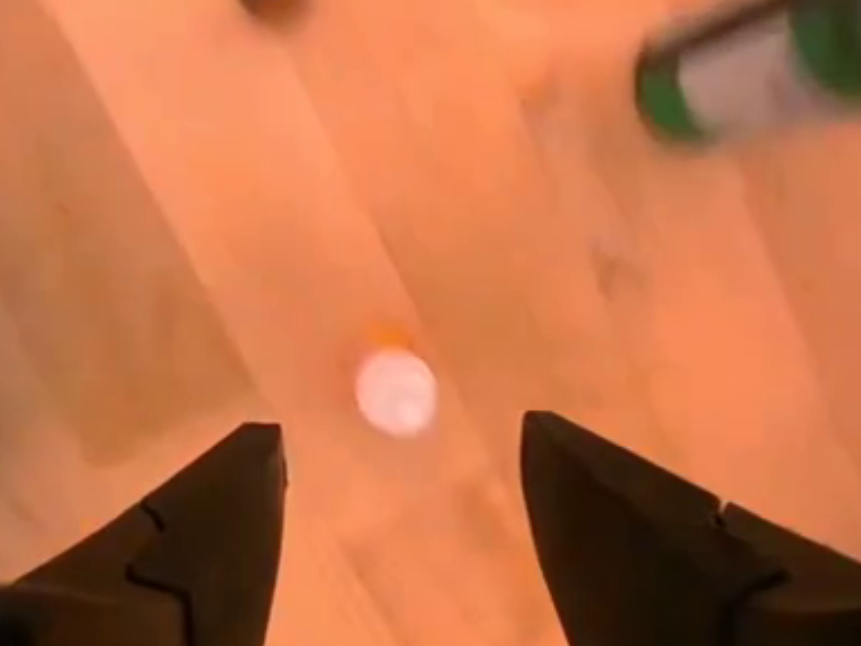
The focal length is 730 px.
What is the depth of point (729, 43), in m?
0.150
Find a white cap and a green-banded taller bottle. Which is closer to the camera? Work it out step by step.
White cap: pixel (397, 389), depth ≈ 14.8 cm
Green-banded taller bottle: pixel (826, 30), depth ≈ 12.3 cm
Depths: 12.3 < 14.8
Closer to the camera: green-banded taller bottle
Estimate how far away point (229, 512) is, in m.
0.072
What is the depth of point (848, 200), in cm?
19.1
